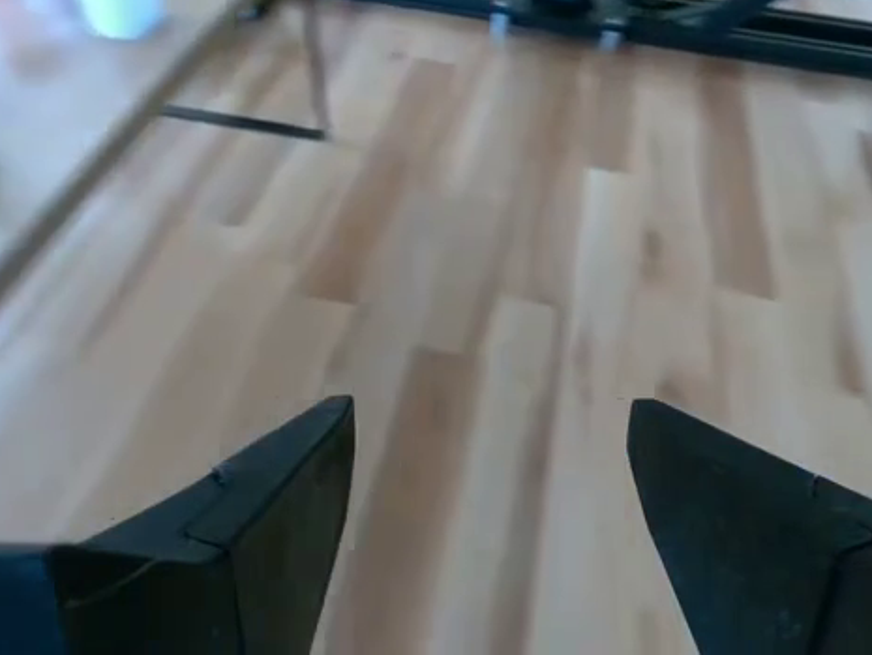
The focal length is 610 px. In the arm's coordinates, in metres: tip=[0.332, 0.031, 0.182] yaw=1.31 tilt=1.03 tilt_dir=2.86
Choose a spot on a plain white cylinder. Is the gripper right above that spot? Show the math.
Plain white cylinder: at (117, 6)
Going straight down, the gripper lands at: (455, 652)
Error right in the image ≈ -0.157 m
Error up in the image ≈ 0.222 m
Image right, in the arm's axes = (cos(yaw), sin(yaw)) = (cos(1.31), sin(1.31)) = (0.258, 0.966)
Image up, in the arm's axes = (-sin(yaw), cos(yaw)) = (-0.966, 0.258)
Move = error right * image right + error up * image up = -0.157 * (0.258, 0.966) + 0.222 * (-0.966, 0.258) = (-0.255, -0.094) m
New position = tip + move = (0.332, 0.031) + (-0.255, -0.094) = (0.077, -0.063) m
Length of the move = sqrt((-0.255)^2 + (-0.094)^2) = 0.272 m
Lined up (within 0.02 m)? 0.272 >= 0.02, so no
